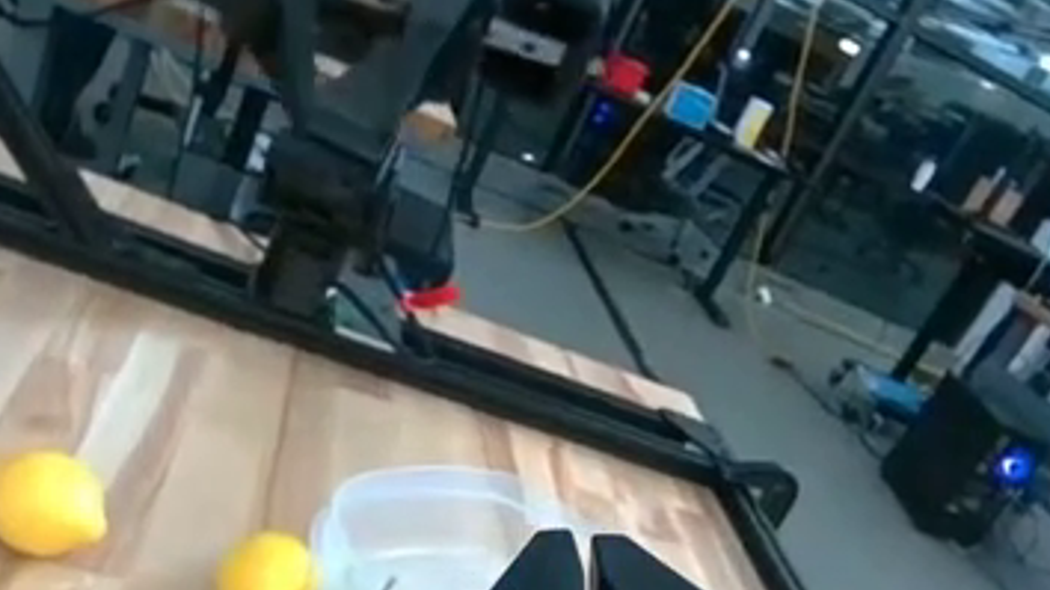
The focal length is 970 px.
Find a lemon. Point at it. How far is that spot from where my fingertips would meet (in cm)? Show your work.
Where the fingertips would meet: pixel (607, 573), depth ≈ 10.9 cm
Lemon: pixel (40, 490), depth ≈ 39.5 cm
Ahead = object depth - fingertip depth = 39.5 - 10.9 = 28.6 cm
Right of the fingertips ≈ -20.5 cm
Down from the fingertips ≈ 1.5 cm
Total distance = sqrt(ahead^2 + right^2 + down^2) = sqrt(28.6^2 + (-20.5)^2 + 1.5^2) = 35.2 cm
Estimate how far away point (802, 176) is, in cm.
480.0
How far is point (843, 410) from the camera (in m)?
4.32
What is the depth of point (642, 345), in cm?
390.9
